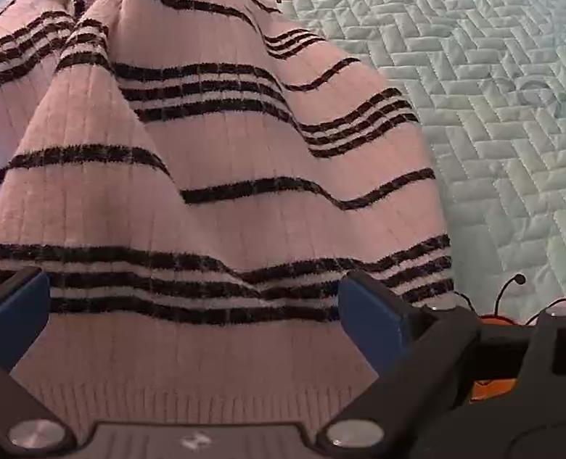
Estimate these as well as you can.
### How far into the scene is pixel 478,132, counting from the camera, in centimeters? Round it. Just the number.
32

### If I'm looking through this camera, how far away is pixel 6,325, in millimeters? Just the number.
95

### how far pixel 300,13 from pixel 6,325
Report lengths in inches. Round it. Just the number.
13

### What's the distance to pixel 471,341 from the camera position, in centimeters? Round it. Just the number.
9

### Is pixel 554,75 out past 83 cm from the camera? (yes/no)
No

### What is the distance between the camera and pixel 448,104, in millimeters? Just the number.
327

